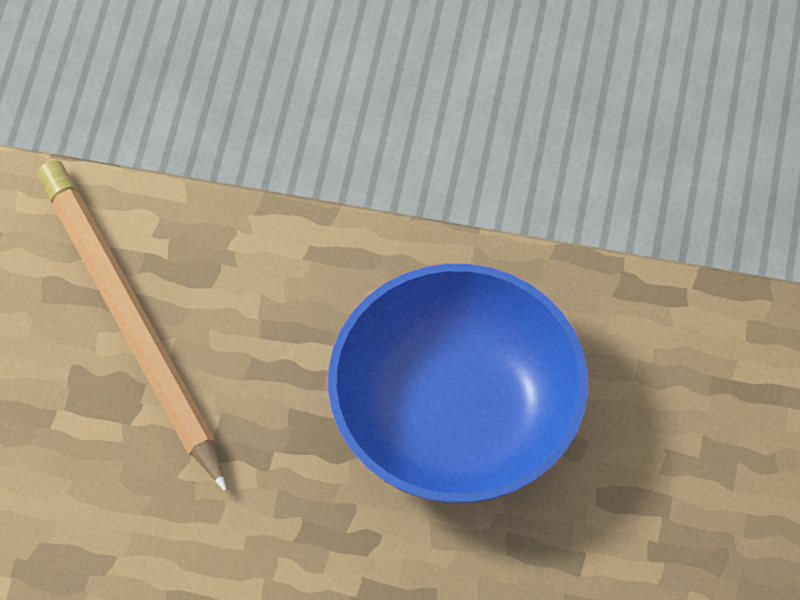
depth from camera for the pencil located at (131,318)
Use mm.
Approximately 806 mm.
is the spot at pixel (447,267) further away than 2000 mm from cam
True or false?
False.
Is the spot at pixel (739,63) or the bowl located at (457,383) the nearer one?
Going with the bowl located at (457,383).
